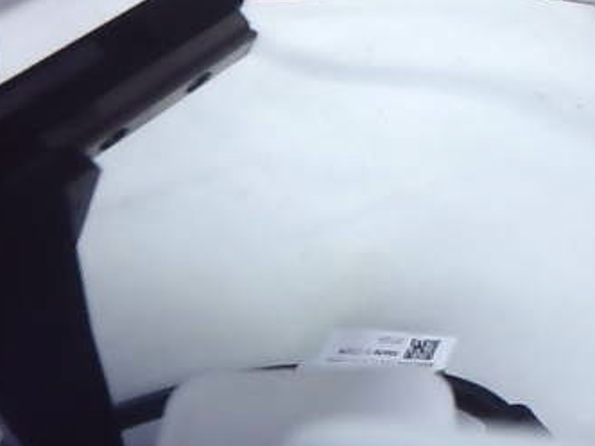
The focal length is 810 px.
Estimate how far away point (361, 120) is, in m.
0.268
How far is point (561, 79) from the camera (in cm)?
27.0
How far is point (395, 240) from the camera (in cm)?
23.6
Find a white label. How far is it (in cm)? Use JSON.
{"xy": [348, 346], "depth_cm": 21.5}
